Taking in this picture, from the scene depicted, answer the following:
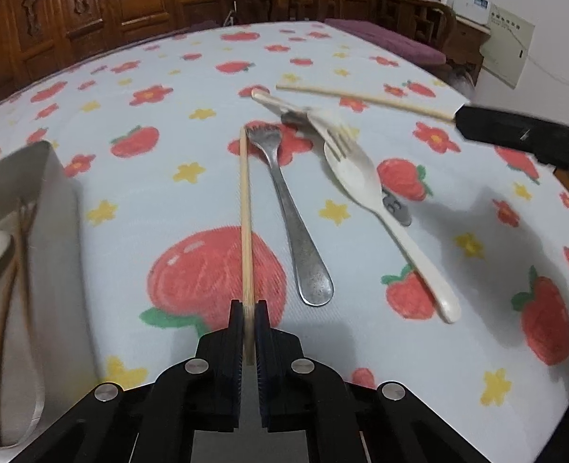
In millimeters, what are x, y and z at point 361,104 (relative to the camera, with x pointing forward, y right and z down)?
(300, 90, -142)

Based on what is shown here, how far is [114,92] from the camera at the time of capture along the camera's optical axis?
314mm

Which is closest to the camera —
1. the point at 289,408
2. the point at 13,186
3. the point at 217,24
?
the point at 289,408

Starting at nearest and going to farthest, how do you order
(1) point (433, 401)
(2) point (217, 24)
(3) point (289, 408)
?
(3) point (289, 408) → (1) point (433, 401) → (2) point (217, 24)

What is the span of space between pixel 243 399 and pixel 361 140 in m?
0.227

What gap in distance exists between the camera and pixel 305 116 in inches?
10.04

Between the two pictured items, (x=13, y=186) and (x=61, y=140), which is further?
(x=61, y=140)

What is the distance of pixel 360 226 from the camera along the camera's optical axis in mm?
189

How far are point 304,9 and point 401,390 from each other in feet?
3.356

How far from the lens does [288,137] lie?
0.246 meters

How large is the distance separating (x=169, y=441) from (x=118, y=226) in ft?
0.536

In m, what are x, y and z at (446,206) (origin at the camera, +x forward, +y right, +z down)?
(0.208, 0.131, -0.020)

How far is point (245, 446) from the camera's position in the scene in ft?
0.344

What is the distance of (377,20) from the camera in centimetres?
117.9

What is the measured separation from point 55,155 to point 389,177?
25.4cm

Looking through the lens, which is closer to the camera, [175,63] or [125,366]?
[125,366]

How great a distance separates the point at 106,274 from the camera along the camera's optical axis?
15.3 centimetres

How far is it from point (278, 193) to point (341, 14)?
146.3 cm

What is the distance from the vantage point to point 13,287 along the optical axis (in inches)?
5.24

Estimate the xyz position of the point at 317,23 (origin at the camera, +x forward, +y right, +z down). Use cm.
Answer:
(59.3, 9.9, -51.7)

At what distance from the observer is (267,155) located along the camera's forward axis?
0.690 ft

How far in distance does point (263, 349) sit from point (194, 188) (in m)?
0.144

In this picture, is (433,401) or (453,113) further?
(453,113)
